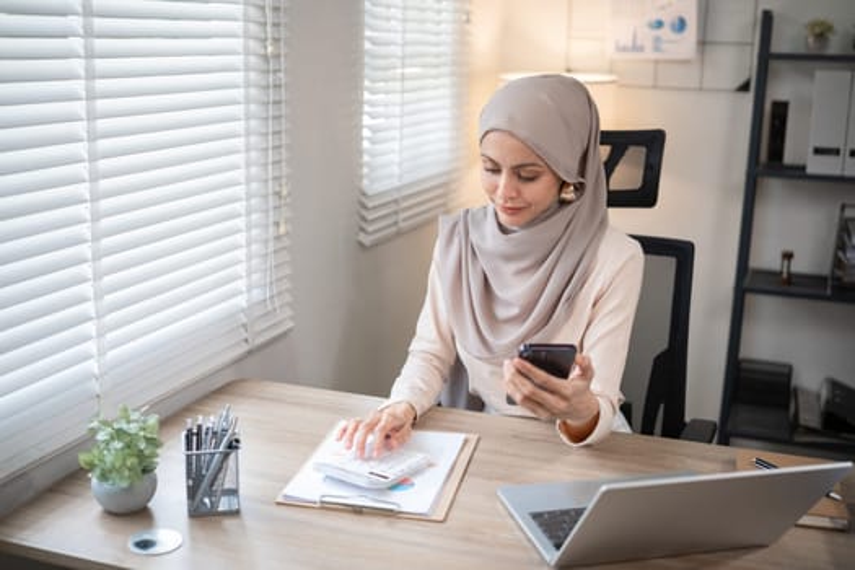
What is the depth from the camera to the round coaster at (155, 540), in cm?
134.2
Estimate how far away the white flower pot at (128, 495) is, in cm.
141.5
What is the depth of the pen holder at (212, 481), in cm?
142.6
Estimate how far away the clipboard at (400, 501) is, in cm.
147.5
